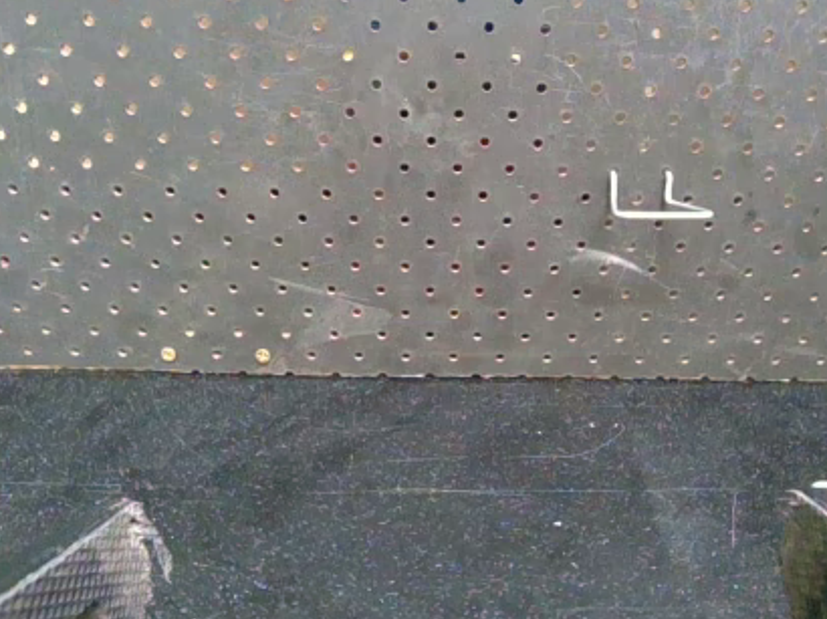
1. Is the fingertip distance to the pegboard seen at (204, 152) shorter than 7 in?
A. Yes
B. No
B
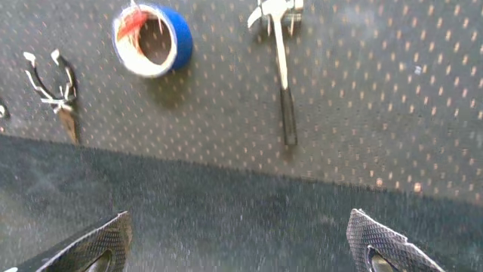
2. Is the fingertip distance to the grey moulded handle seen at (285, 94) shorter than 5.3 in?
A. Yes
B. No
B
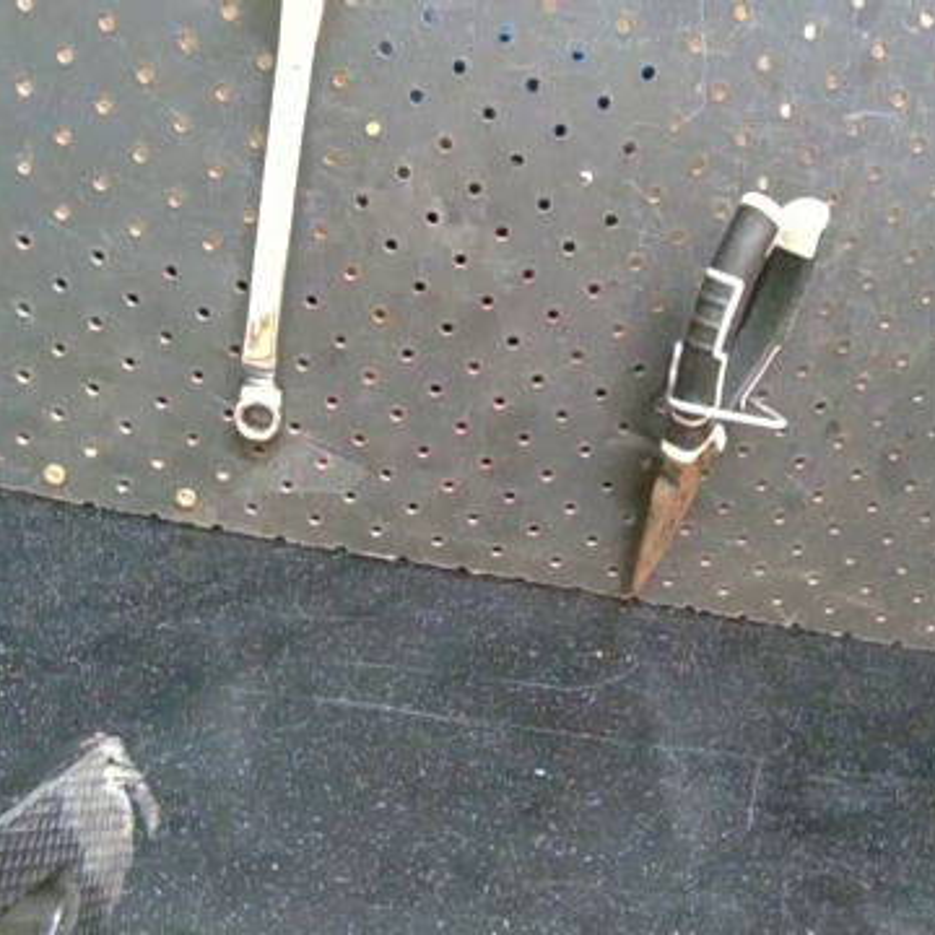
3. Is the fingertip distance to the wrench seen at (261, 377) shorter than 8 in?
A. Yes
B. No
B
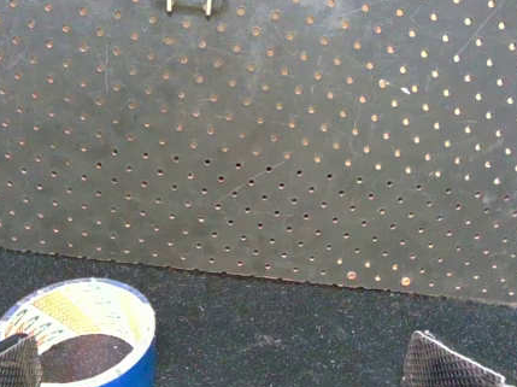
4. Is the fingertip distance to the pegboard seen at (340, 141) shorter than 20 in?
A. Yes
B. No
A
